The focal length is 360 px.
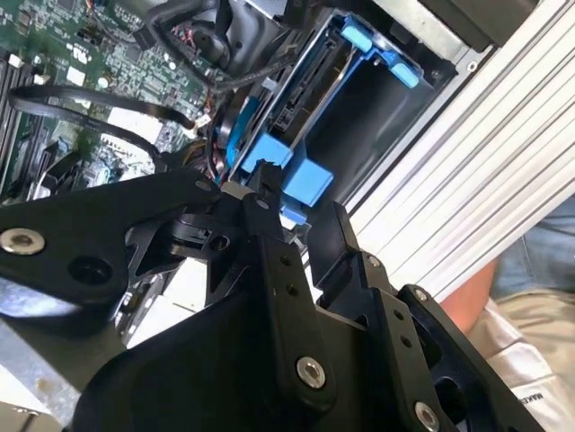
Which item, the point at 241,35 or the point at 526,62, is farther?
the point at 526,62

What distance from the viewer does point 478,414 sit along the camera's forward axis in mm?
83

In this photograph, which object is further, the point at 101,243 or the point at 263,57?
the point at 263,57

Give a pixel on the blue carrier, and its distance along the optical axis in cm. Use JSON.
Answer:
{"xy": [310, 184], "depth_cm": 22.1}

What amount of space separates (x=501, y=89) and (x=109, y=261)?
0.392m

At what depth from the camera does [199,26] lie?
28.6 cm

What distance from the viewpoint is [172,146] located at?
347 mm

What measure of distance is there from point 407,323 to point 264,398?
0.044 m

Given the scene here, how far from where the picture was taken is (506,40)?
6.50 inches

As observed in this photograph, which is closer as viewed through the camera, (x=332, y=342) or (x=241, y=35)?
(x=332, y=342)

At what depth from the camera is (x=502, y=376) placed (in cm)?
56.6

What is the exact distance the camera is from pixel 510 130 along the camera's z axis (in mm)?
365

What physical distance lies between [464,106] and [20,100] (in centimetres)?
36.1

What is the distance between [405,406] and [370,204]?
1.172 ft

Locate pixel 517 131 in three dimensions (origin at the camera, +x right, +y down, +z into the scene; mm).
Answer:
(241, -87, 366)

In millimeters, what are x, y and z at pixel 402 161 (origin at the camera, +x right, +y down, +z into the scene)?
(126, -58, 384)

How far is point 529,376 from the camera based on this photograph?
0.545m

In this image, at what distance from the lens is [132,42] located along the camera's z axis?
29.7 centimetres
